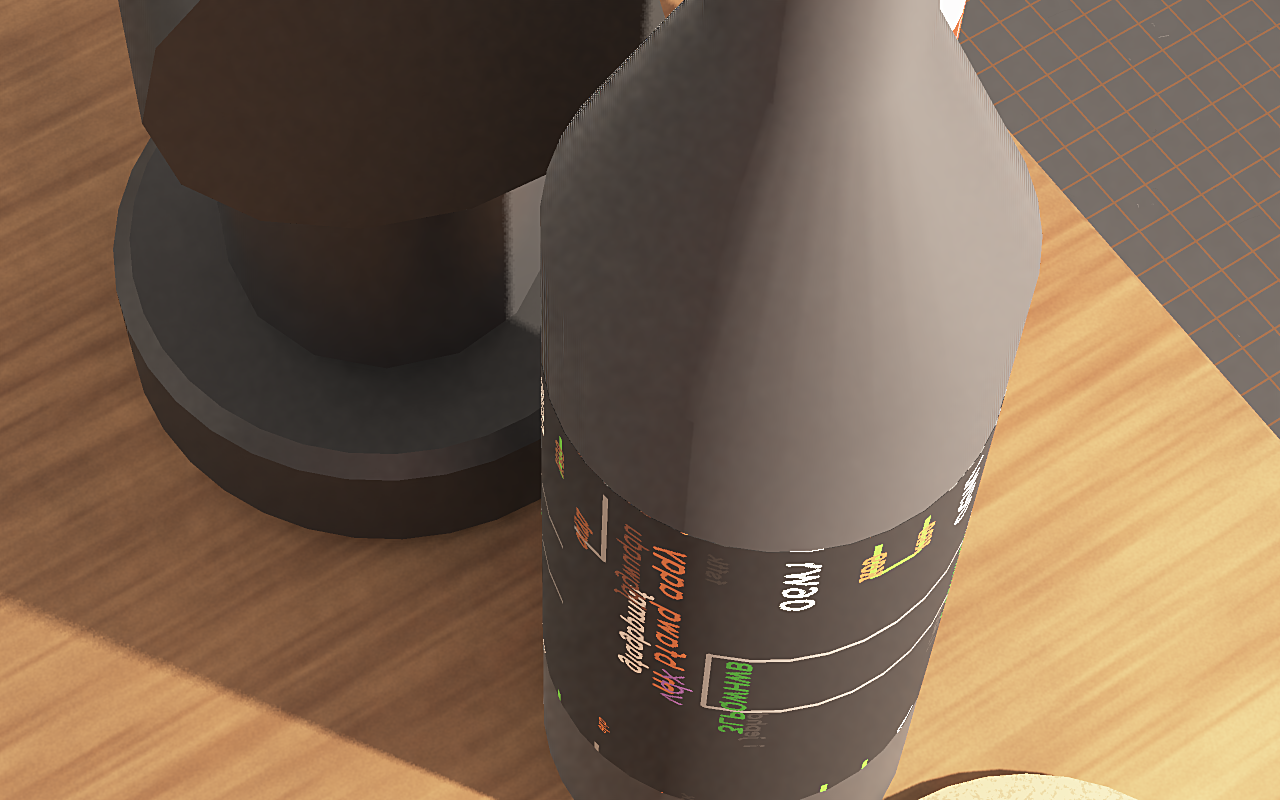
Measured in 3D, the distance from the point at (1070, 253) to the point at (778, 354) is 26.1 cm.
The point at (832, 41) is at a depth of 36.0 cm.
The point at (709, 433) and the point at (1037, 761) are 20.1 cm apart.
The depth of the point at (52, 10) is 67.0 cm.
The point at (832, 41) and the point at (52, 10) are 35.4 cm apart.
The camera is separated from the point at (838, 619) by 46.4 cm.
